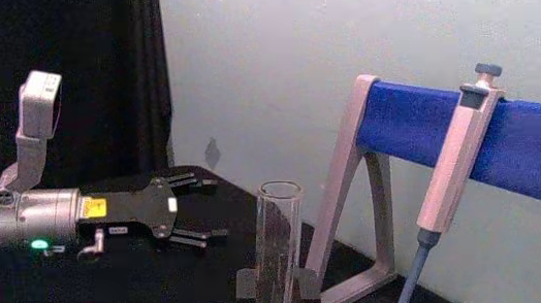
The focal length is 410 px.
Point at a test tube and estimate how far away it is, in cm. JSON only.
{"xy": [279, 198], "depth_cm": 13.8}
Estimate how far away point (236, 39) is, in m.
0.765
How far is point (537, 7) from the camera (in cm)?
37.5
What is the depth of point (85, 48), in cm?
95.6
